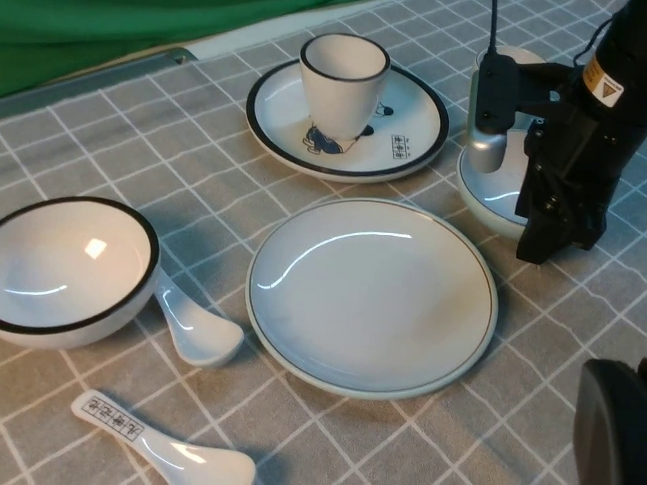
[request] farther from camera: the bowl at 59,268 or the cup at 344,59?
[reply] the cup
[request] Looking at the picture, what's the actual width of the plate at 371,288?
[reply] around 17.9 cm
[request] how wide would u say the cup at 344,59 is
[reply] around 6.9 cm
